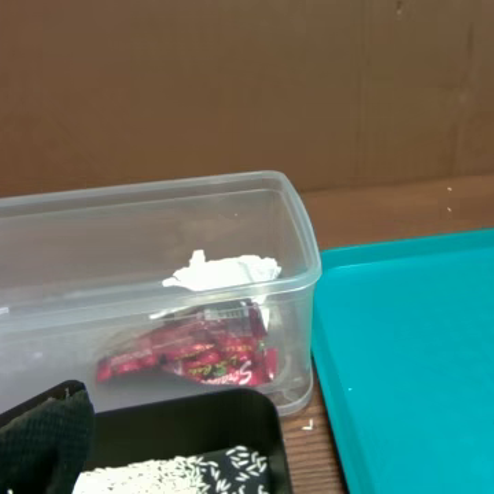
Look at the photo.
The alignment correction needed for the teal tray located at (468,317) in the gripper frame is 0.136 m to the right and 0.146 m down.
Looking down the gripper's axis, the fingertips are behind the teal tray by 0.242 m.
